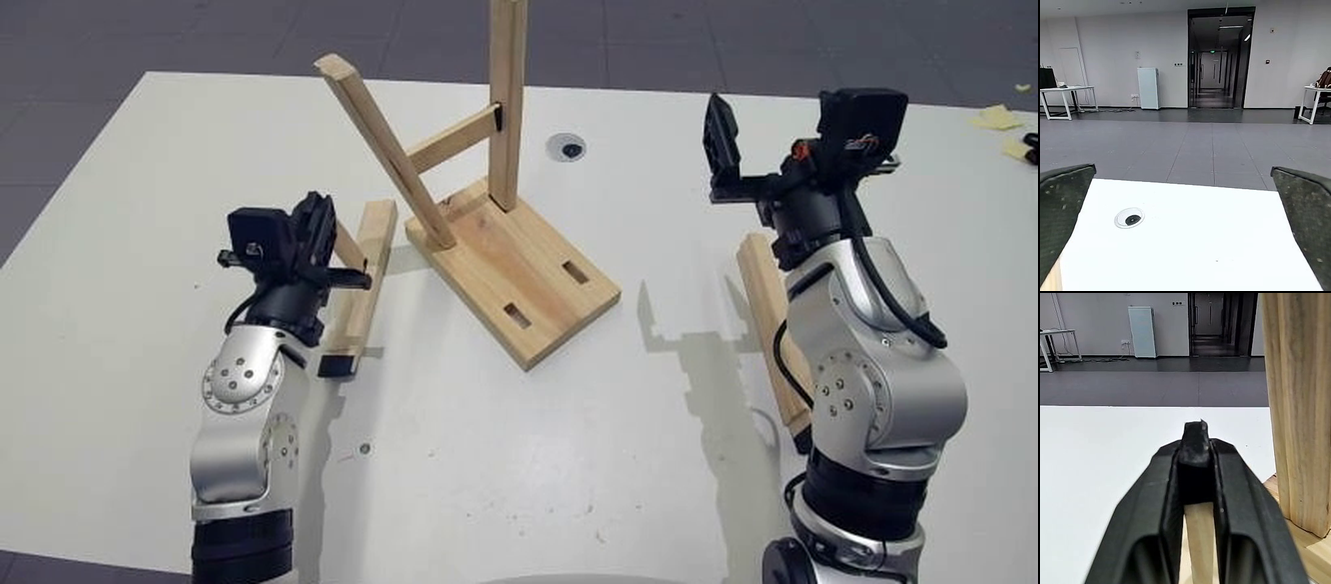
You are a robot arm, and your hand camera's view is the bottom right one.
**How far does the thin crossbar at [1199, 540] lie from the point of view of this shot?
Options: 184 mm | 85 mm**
85 mm

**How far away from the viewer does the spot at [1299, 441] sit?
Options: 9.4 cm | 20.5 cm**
9.4 cm

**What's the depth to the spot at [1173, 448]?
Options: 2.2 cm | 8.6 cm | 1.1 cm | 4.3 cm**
8.6 cm

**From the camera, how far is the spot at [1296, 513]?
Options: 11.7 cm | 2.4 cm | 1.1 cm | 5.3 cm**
11.7 cm

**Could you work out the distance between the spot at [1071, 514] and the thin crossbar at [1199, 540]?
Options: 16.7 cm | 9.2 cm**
16.7 cm

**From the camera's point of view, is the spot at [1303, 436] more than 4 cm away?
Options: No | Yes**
Yes

